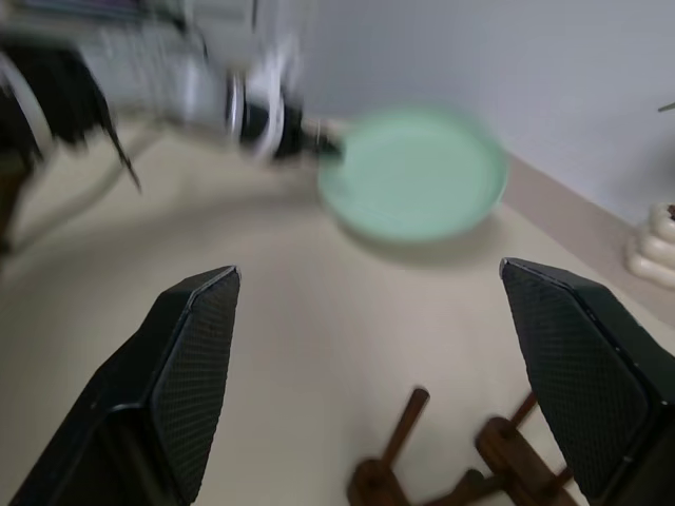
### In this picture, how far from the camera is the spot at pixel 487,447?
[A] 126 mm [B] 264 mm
[B]

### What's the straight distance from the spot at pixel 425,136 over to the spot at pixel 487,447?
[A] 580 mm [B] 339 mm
[B]

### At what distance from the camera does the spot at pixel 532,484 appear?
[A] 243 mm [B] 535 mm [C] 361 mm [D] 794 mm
[A]

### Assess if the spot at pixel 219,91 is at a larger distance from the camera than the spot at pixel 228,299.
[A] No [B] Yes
[B]

